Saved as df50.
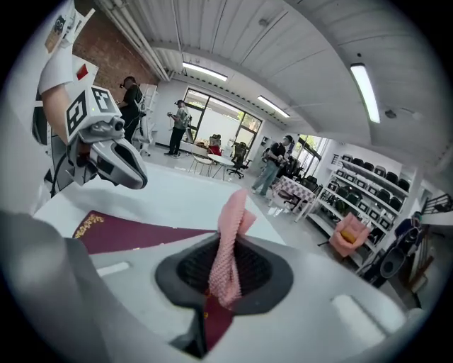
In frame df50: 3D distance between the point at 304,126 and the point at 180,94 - 5.1 meters
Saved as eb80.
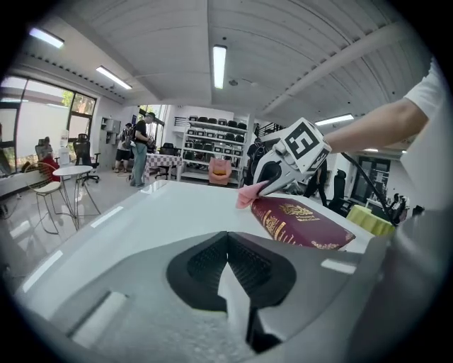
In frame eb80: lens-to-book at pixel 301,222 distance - 0.2 meters
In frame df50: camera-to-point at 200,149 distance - 4.4 meters
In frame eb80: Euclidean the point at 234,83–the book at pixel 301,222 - 2.7 meters
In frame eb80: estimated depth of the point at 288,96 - 2.1 meters
